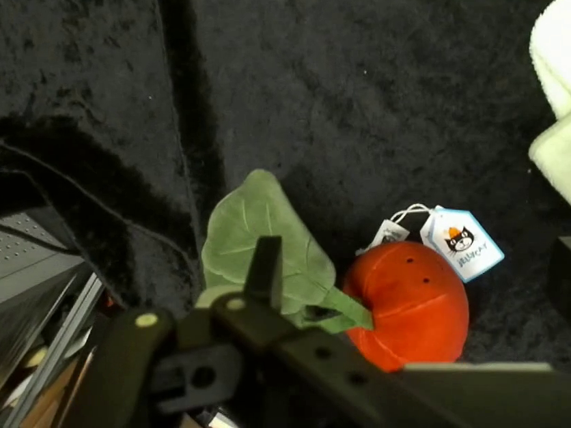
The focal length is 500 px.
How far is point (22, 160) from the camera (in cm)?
36.8
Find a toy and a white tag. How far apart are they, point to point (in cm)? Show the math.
Toy: pixel (424, 305), depth ≈ 27.9 cm
White tag: pixel (462, 244), depth ≈ 33.4 cm
Gap in the image plane ≈ 4.6 cm
Depth gap = 33.4 - 27.9 = 5.5 cm
Total distance = √(gap in the image plane² + depth gap²) = √(4.6² + 5.5²) = 7.2 cm
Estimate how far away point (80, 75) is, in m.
0.38
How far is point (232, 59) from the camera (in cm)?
34.9
